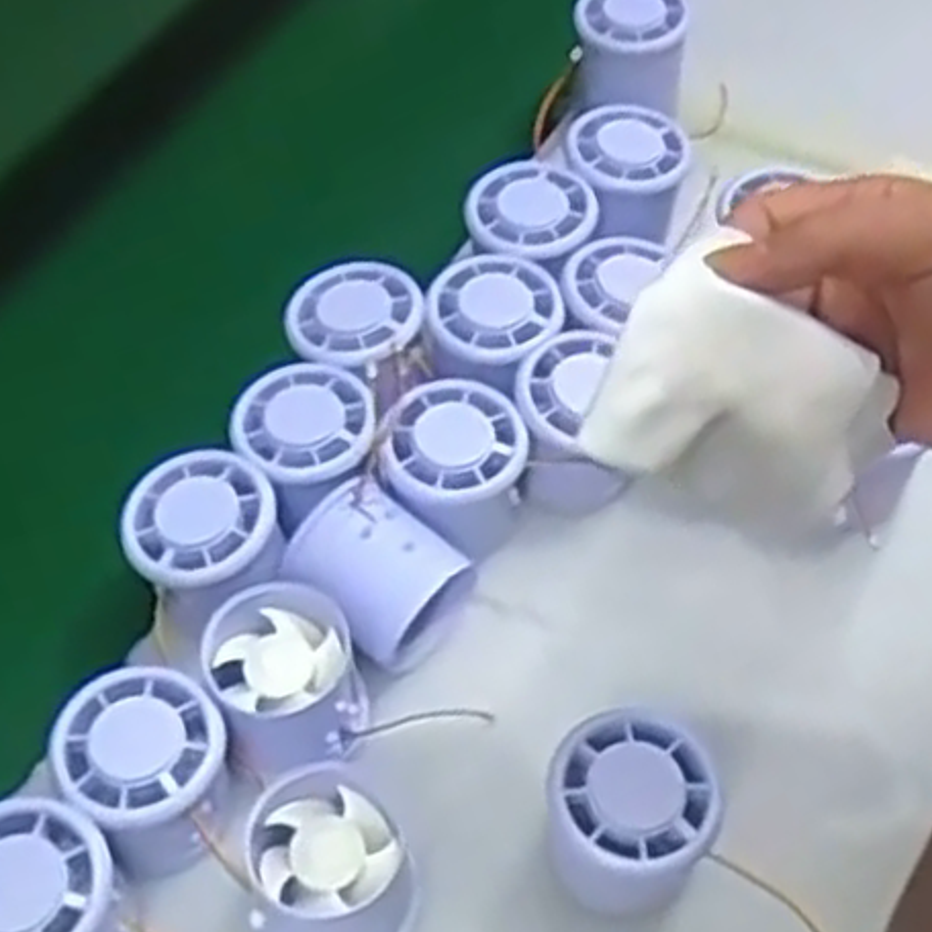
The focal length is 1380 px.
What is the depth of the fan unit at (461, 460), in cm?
55.1
